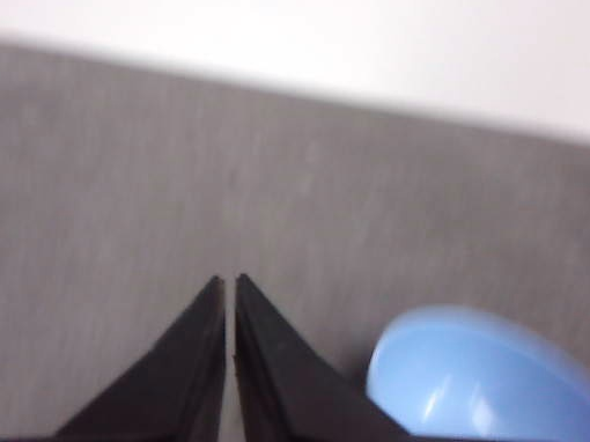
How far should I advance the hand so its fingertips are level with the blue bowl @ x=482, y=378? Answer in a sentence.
The forward distance from the fingertips along the tool axis to the blue bowl @ x=482, y=378 is 14.7 cm.

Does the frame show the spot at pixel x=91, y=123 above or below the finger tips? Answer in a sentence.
The spot at pixel x=91, y=123 appears above the finger tips in the frame.

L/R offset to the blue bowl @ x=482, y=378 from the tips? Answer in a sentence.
The side offset from the fingertips to the blue bowl @ x=482, y=378 works out to 15.0 cm right.

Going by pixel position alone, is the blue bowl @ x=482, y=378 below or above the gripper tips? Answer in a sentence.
In the picture, the blue bowl @ x=482, y=378 is below the gripper tips.

